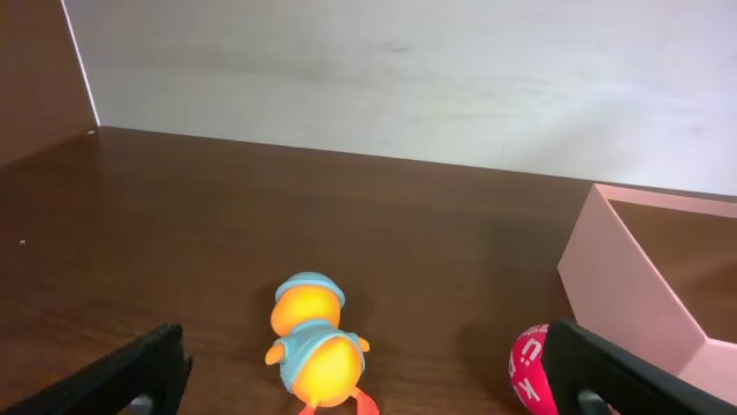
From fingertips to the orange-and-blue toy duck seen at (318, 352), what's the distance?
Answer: Around 16.1 cm, I'd say.
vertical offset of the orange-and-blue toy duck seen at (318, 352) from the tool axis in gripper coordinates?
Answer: Move 11.8 cm down.
